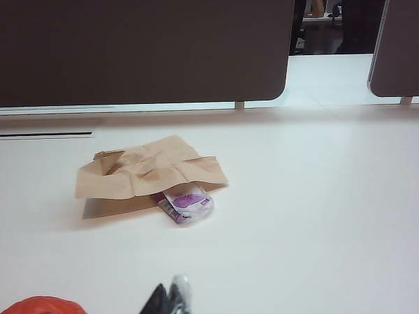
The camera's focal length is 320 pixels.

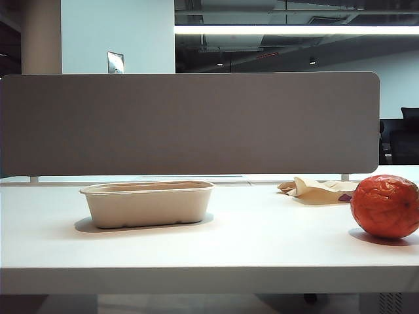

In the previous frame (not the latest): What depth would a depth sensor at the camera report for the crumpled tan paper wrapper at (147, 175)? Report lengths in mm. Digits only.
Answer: 431
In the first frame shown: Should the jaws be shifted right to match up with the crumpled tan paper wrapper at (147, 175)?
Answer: no
